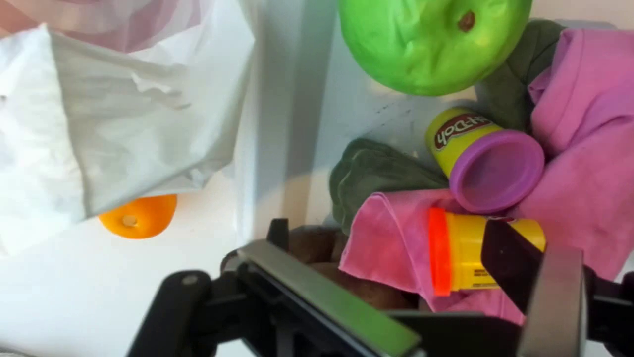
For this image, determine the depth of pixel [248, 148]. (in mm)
I'd say 227 mm.

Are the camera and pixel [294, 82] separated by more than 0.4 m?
no

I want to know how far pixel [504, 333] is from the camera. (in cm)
Its depth is about 8.8 cm.

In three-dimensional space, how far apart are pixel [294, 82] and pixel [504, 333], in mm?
Around 164 mm.

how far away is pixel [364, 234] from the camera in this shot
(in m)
Estimated at 0.234 m.

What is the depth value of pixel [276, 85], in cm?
Maybe 20.7 cm.

